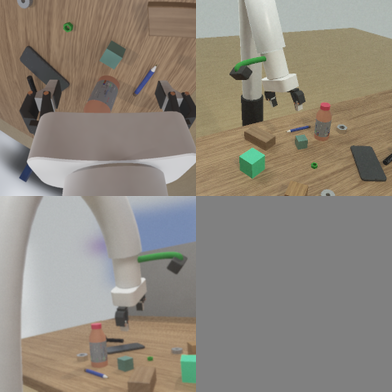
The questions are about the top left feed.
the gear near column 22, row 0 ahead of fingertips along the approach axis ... 18.7 centimetres.
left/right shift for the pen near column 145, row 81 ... Right: 7.8 centimetres.
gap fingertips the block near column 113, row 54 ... 11.5 centimetres.
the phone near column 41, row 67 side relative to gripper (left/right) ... Left.
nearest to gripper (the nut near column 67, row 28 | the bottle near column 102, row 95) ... The bottle.
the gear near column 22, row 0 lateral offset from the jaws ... Left: 16.2 centimetres.
